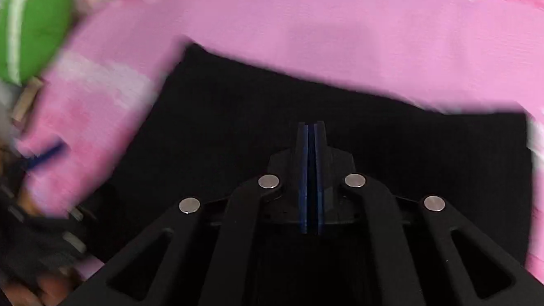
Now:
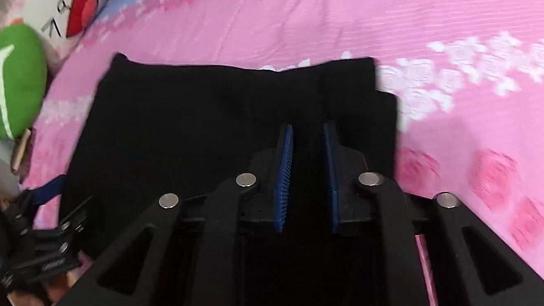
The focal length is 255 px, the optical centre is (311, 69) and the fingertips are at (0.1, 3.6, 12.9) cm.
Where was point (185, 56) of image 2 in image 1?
[283, 53]
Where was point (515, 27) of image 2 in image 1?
out of view
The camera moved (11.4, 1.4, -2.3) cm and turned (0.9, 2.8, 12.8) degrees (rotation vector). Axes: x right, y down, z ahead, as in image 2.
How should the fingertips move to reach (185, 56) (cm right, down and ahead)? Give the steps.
Match in image 1: (283, 53)
Lens distortion: too large to triangulate
Depth ≈ 28.1 cm
Right of the camera ≈ -15.3 cm
Down from the camera ≈ -1.6 cm
Offset = (right, down, depth) − fingertips = (-15.3, -1.6, 28.1) − (0.1, 3.6, 12.9) = (-15.4, -5.2, 15.2) cm
Between the fingers? no
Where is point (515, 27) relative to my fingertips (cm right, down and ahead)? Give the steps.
Match in image 1: out of view, so can't triangulate
Depth ≈ 17.4 cm
Right of the camera ≈ 18.5 cm
Down from the camera ≈ -3.8 cm
Offset = (right, down, depth) − fingertips = (18.5, -3.8, 17.4) − (0.1, 3.6, 12.9) = (18.4, -7.4, 4.5) cm
Between the fingers? no
